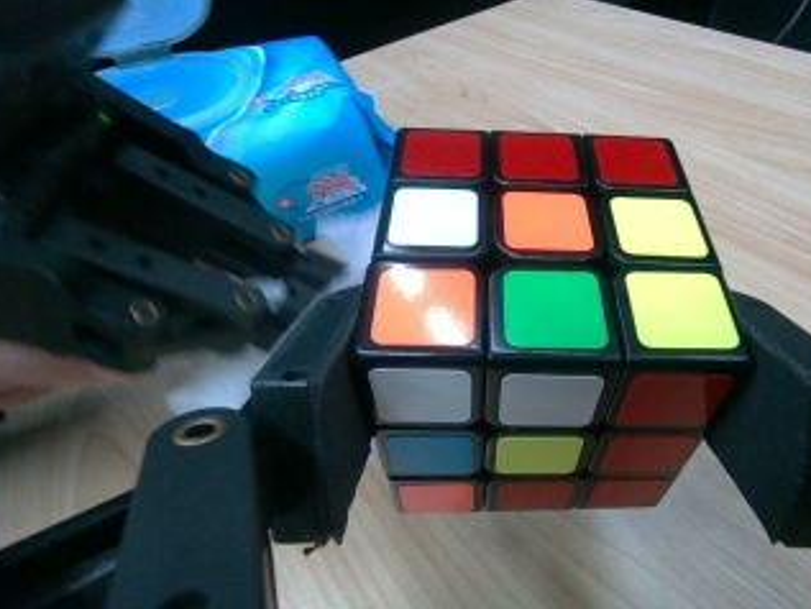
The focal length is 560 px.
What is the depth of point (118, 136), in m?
0.14
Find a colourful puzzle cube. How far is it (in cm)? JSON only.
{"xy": [553, 356], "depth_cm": 6.9}
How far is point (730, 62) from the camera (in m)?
0.39
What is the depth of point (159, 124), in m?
0.15
